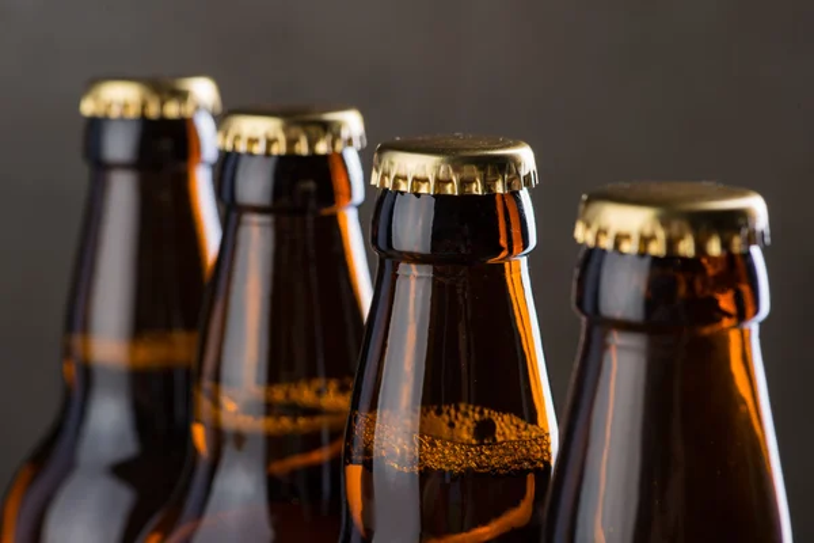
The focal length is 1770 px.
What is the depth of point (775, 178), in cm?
51.0
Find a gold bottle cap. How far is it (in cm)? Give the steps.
Pixel: (672, 219)
Edge pixels: (577, 219), (768, 220)
Apparent size = √((768 - 577)² + (220 - 219)²) = 191 px
Actual size ≈ 3.1 cm
Depth = focal length × actual size / apparent size = 1770 × 3.1 / 191 = 28.7 cm
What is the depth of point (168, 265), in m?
0.434
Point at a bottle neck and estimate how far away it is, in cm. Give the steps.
Pixel: (136, 297)
Edge pixels: (109, 455), (171, 124)
Apparent size = √((171 - 109)² + (455 - 124)²) = 337 px
Actual size ≈ 8.3 cm
Depth = focal length × actual size / apparent size = 1770 × 8.3 / 337 = 43.6 cm
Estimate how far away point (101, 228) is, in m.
0.439
